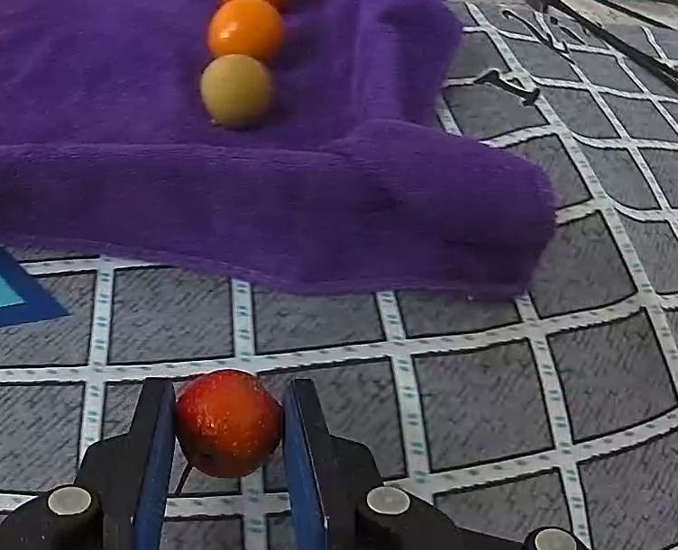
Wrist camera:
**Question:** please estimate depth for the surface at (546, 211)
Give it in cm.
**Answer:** 14.6

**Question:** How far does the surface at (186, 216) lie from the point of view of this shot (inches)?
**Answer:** 6.0

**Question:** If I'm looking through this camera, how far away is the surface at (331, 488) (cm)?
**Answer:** 8.2

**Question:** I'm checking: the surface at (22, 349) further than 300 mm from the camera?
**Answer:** No.

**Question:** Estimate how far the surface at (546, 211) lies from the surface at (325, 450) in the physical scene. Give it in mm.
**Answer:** 94

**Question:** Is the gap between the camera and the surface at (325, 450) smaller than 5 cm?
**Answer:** No.

